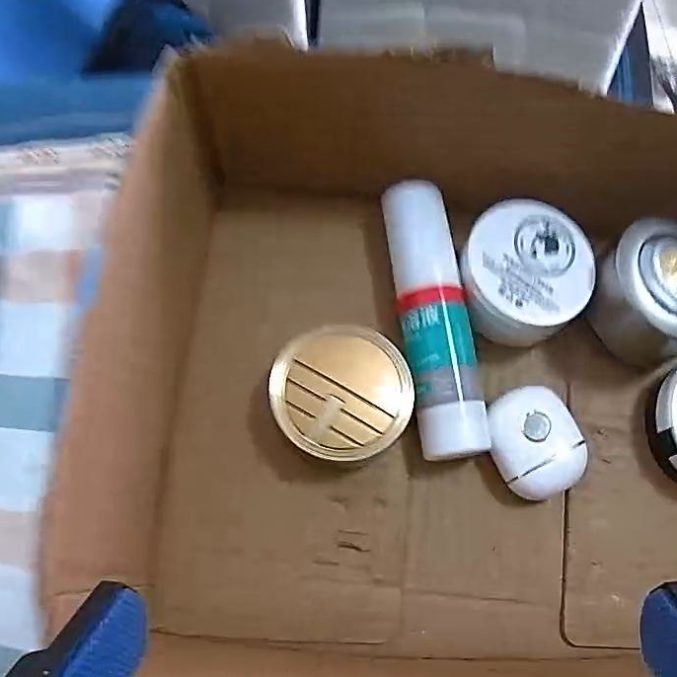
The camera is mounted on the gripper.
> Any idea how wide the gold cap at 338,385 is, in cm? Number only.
6
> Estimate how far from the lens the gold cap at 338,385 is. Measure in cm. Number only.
26
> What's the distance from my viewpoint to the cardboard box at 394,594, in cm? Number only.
28
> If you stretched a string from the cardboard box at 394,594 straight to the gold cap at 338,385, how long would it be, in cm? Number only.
10
